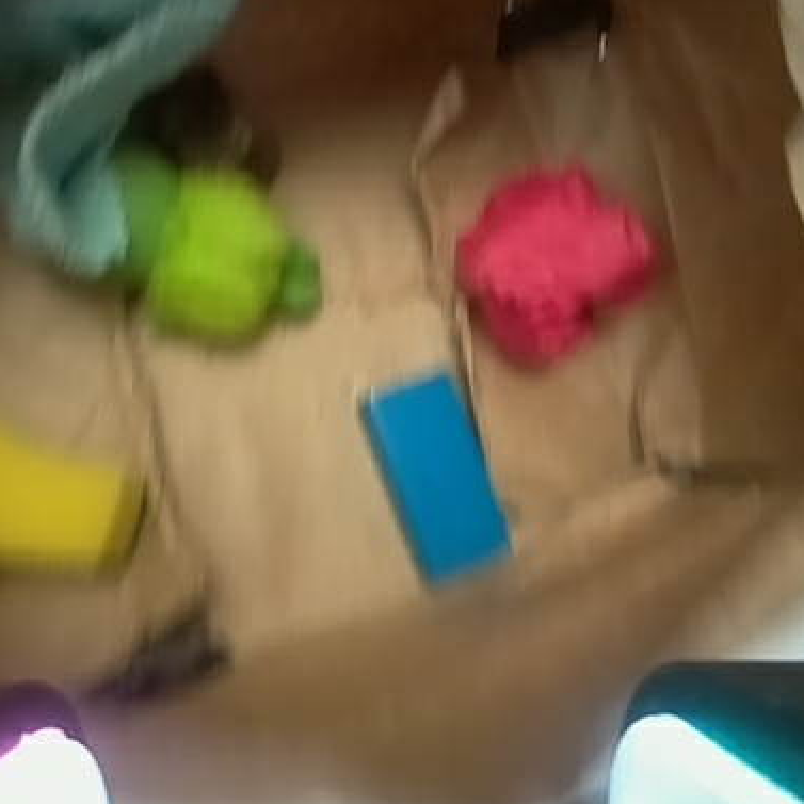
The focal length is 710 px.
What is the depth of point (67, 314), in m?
0.224
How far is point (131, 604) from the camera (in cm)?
22.3
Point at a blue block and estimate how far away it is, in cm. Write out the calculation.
Pixel: (425, 444)
Edges: (403, 384), (472, 570)
Size in pixels = √((472 - 403)² + (570 - 384)²) = 198 px
Real size ≈ 6.6 cm
Depth = focal length · real size / size in pixels = 710 · 6.6 / 198 = 23.7 cm
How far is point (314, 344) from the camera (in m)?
0.241
